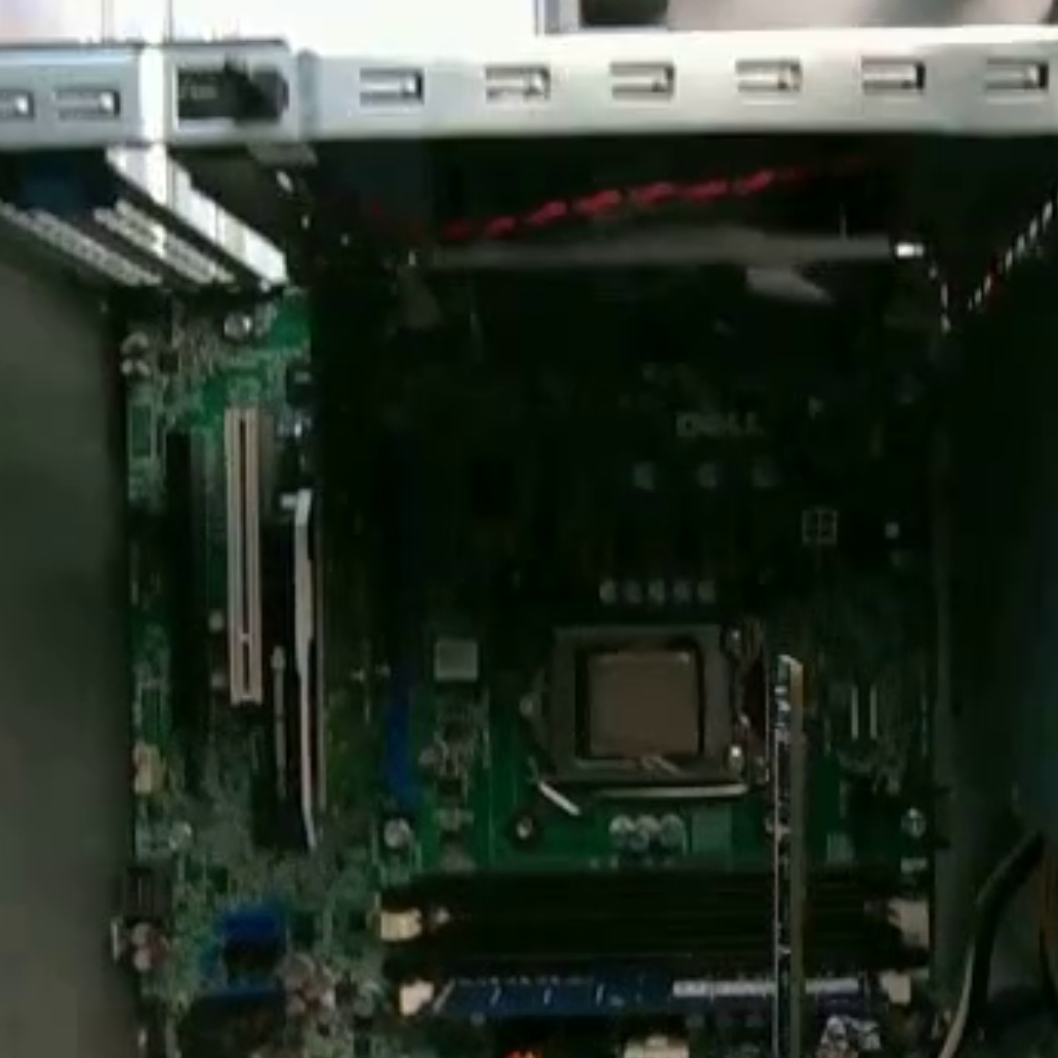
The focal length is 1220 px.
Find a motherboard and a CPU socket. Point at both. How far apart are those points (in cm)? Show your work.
Motherboard: pixel (475, 579), depth ~ 37.1 cm
CPU socket: pixel (638, 708), depth ~ 36.6 cm
Difference across the image ~ 6.3 cm
Depth difference = 37.1 - 36.6 = 0.5 cm
Total distance = sqrt(difference across the image**2 + depth difference**2) = sqrt(6.3**2 + 0.5**2) = 6.3 cm
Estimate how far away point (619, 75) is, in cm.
21.3
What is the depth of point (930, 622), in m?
0.37
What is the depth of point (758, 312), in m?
0.30
